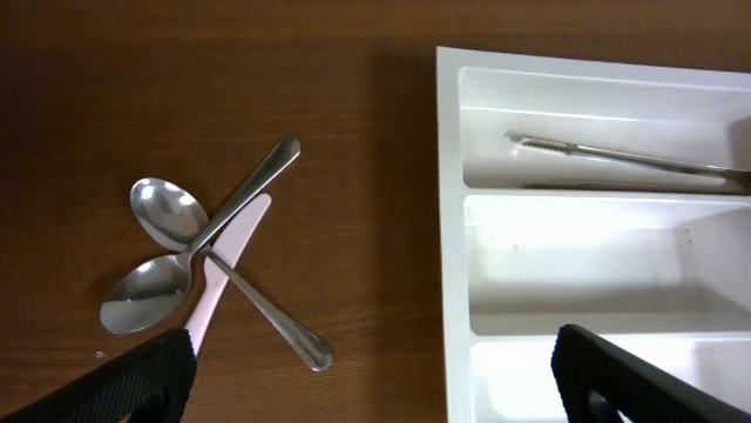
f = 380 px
Q: if the hand moves 0.39 m straight ahead, does it still fall short of the thin metal handle located at (285,152)
Reply YES or NO.
A: NO
Q: is the gripper right of the thin metal handle located at (285,152)
Reply YES or NO.
A: YES
